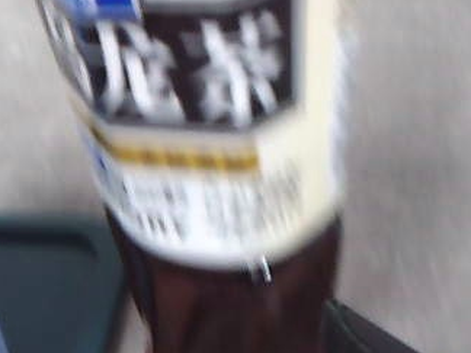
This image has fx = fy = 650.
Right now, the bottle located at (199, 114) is 0.045 meters from the gripper tips.
